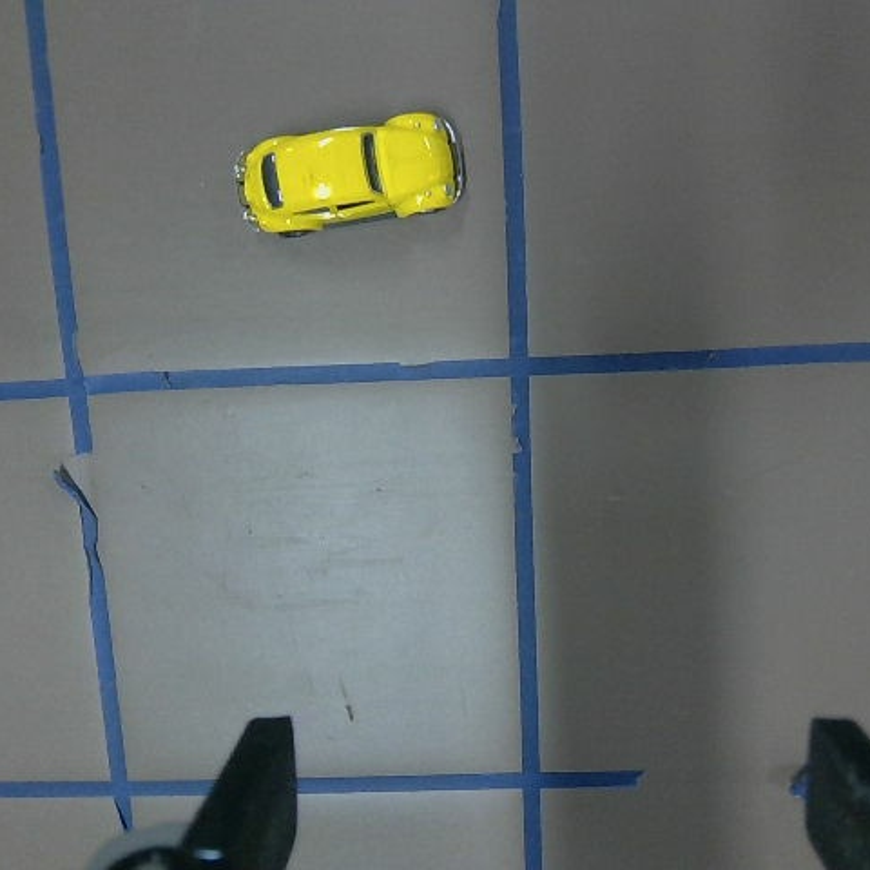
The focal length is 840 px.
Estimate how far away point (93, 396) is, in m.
0.451
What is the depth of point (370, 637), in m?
0.469
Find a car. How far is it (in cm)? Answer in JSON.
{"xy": [307, 182], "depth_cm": 40.4}
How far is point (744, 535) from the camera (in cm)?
45.4
